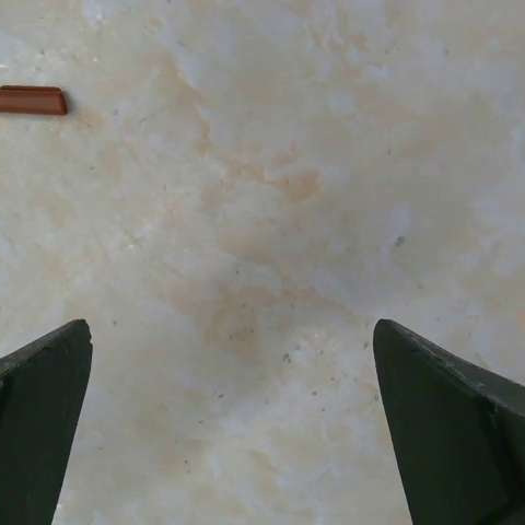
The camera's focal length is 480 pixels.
Operator: How far does the TCP still need to travel forward to reach the level of the marker near (14, 98)?
Robot: 13.3 centimetres
Operator: Say whether the arm needs to shift left or right to align with the marker near (14, 98).
Robot: left
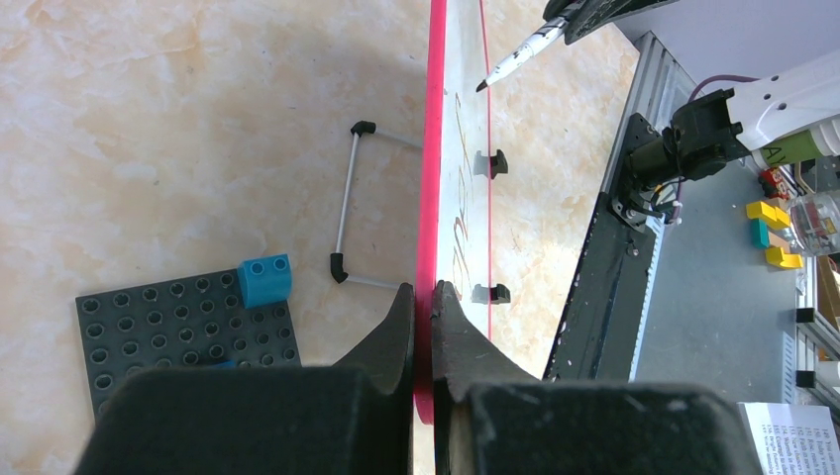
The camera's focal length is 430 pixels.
Operator: How far does the TCP still need to travel forward to reach the level of the dark studded baseplate near (179, 322)?
Robot: 6.2 centimetres
Operator: Say whether the arm needs to shift left or right to align with the blue brick near (263, 272).
Robot: left
